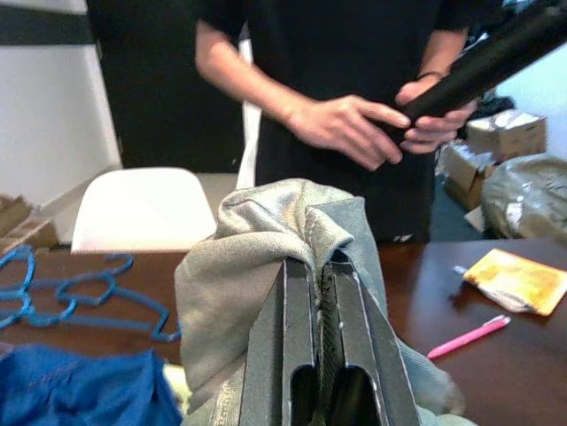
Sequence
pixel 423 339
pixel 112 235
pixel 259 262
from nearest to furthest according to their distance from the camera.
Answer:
pixel 259 262
pixel 423 339
pixel 112 235

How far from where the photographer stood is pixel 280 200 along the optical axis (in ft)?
0.458

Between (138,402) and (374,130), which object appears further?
(374,130)

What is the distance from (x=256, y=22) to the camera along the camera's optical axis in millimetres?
549

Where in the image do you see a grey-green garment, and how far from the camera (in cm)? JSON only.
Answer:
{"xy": [265, 265], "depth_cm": 11.6}

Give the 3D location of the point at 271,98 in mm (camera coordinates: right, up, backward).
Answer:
(-23, 173, -554)

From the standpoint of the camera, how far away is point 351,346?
0.072m

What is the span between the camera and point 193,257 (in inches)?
5.32

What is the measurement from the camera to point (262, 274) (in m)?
0.118

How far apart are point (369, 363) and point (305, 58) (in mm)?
544

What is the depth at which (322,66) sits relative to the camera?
1.797 ft

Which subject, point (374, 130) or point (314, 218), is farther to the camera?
point (374, 130)

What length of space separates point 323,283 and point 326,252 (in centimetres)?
1.1

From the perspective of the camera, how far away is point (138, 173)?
31.19 inches

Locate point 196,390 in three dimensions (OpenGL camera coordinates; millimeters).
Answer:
(-35, -70, -142)

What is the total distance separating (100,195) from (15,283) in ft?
0.813

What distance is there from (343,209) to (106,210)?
29.66 inches

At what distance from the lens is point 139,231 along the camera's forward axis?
780mm
